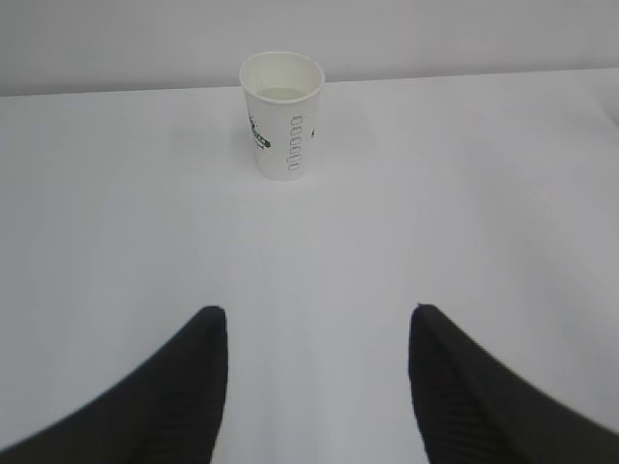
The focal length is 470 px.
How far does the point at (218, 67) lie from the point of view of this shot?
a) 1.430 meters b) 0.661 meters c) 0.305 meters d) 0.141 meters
b)
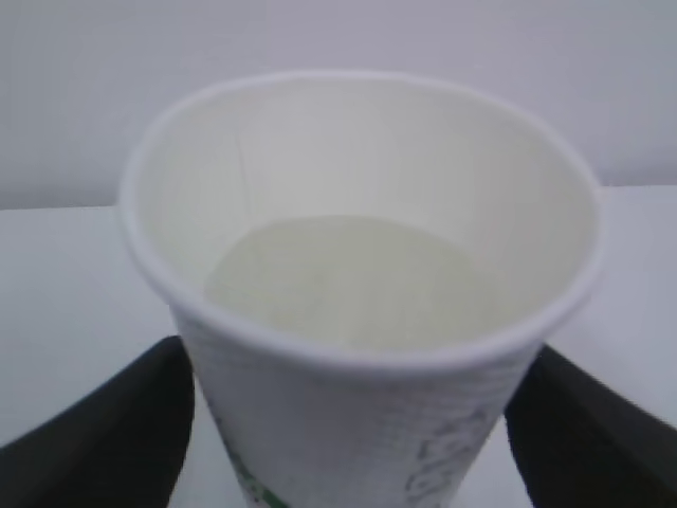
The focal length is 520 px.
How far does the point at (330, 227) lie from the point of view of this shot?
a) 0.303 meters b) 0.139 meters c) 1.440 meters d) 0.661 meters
b)
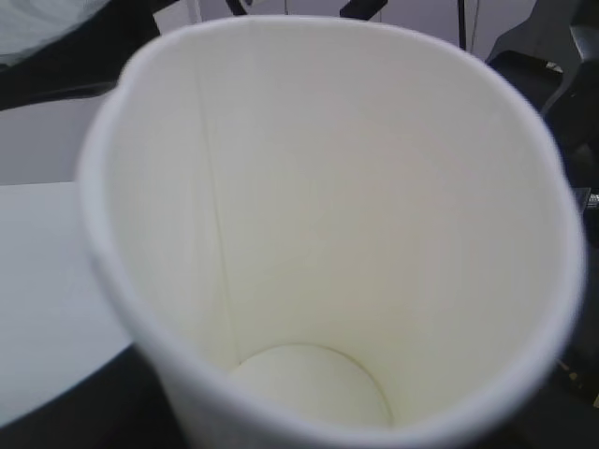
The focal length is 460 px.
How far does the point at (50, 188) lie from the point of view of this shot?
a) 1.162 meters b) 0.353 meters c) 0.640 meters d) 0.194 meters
c)
